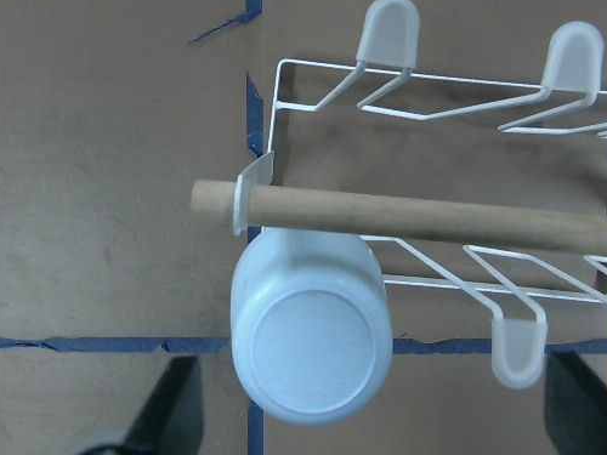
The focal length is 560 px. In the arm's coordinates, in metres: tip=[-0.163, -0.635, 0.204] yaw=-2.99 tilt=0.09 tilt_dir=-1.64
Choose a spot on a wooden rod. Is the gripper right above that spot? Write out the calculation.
Wooden rod: at (484, 225)
Spot straight below the gripper: (362, 330)
Gap right in the image ~ 0.039 m
Gap up in the image ~ 0.039 m
Image right, in the arm's axes = (cos(yaw), sin(yaw)) = (cos(-2.99), sin(-2.99)) = (-0.989, -0.151)
Image up, in the arm's axes = (-sin(yaw), cos(yaw)) = (0.151, -0.989)
Move = gap right * image right + gap up * image up = 0.039 * (-0.989, -0.151) + 0.039 * (0.151, -0.989) = (-0.033, -0.044) m
Target = tip + move = (-0.163, -0.635) + (-0.033, -0.044) = (-0.196, -0.679) m
Length of the move = sqrt((-0.033)**2 + (-0.044)**2) = 0.055 m
Lined up (within 0.02 m)? 0.055 >= 0.02, so no
